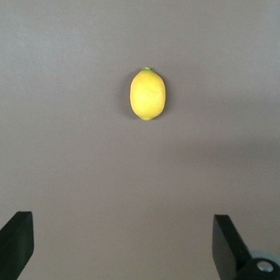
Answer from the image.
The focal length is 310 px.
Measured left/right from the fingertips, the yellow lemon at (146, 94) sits 17 mm to the right.
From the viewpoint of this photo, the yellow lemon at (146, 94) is 516 mm away.
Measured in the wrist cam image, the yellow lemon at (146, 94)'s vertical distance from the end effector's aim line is 64 mm up.
